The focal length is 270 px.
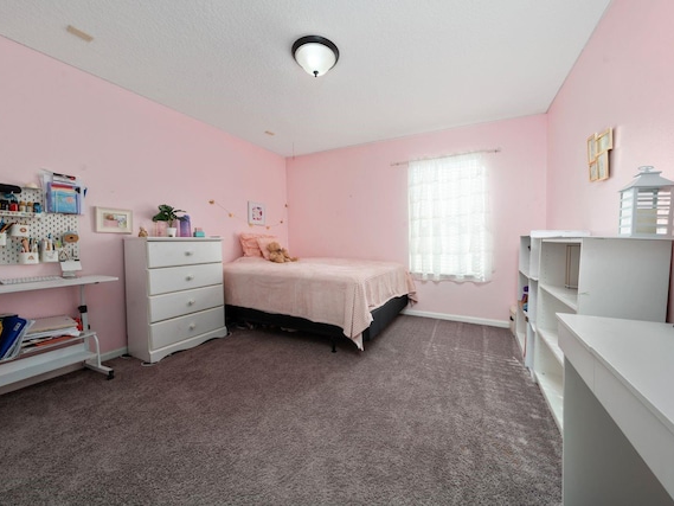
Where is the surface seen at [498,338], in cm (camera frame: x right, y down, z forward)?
(164, 86, 262)

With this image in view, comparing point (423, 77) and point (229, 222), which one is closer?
point (423, 77)

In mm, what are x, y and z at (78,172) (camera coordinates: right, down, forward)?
(-2031, -637, 2192)

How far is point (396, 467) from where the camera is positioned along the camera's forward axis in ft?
3.89

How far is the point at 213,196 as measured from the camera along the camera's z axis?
322 cm

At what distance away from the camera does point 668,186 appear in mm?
1038

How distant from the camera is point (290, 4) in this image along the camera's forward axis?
5.03ft

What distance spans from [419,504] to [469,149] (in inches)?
127

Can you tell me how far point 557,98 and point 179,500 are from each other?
12.6 ft

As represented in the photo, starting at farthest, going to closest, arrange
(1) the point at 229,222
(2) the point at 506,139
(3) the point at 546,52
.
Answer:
(1) the point at 229,222
(2) the point at 506,139
(3) the point at 546,52

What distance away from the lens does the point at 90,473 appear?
1218 millimetres

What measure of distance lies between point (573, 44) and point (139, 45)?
3.00m

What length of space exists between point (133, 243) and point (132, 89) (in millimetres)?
1382

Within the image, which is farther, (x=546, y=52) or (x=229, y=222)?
(x=229, y=222)

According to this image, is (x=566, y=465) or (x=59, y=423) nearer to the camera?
(x=566, y=465)

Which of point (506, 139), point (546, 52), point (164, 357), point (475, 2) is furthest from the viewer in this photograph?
point (506, 139)

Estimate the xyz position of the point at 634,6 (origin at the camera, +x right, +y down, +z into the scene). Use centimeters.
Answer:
(149, -123, 127)

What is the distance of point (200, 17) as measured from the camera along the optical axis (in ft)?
5.38

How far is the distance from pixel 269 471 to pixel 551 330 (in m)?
1.93

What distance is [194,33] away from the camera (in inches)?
69.7

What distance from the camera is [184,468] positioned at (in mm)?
1225

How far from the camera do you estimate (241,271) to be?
289 centimetres

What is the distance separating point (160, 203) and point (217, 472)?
244 centimetres
